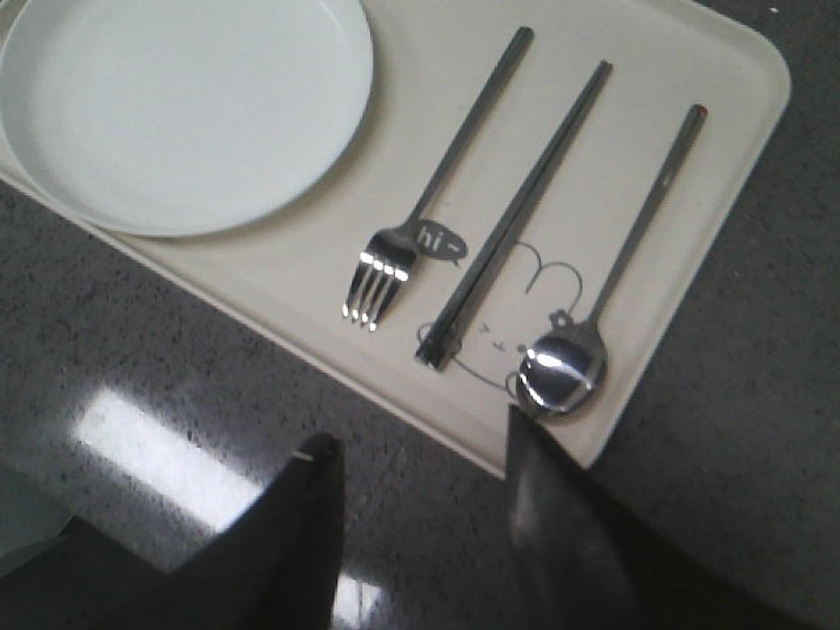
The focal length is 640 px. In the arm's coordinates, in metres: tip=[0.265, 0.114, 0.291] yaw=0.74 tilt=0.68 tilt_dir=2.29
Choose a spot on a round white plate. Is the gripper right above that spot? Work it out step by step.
Round white plate: at (162, 117)
Where the gripper would land: (427, 502)
Error right in the picture ≈ -0.131 m
Error up in the picture ≈ 0.192 m
Picture right, in the arm's axes = (cos(yaw), sin(yaw)) = (cos(0.74), sin(0.74)) = (0.738, 0.674)
Picture up, in the arm's axes = (-sin(yaw), cos(yaw)) = (-0.674, 0.738)
Move = error right · picture right + error up · picture up = -0.131 · (0.738, 0.674) + 0.192 · (-0.674, 0.738) = (-0.226, 0.053) m
Target = tip + move = (0.265, 0.114) + (-0.226, 0.053) = (0.039, 0.167) m
Distance to move = √((-0.226)² + 0.053²) = 0.232 m
Lined up (within 0.02 m)? 0.232 ≥ 0.02, so no
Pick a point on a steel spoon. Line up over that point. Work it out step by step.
Steel spoon: at (565, 366)
Where the gripper would land: (427, 502)
Error right in the picture ≈ 0.064 m
Error up in the picture ≈ 0.057 m
Picture right, in the arm's axes = (cos(yaw), sin(yaw)) = (cos(0.74), sin(0.74)) = (0.738, 0.674)
Picture up, in the arm's axes = (-sin(yaw), cos(yaw)) = (-0.674, 0.738)
Move = error right · picture right + error up · picture up = 0.064 · (0.738, 0.674) + 0.057 · (-0.674, 0.738) = (0.009, 0.085) m
Target = tip + move = (0.265, 0.114) + (0.009, 0.085) = (0.274, 0.199) m
Distance to move = √(0.009² + 0.085²) = 0.085 m
Lined up already (within 0.02 m)? 0.085 ≥ 0.02, so no
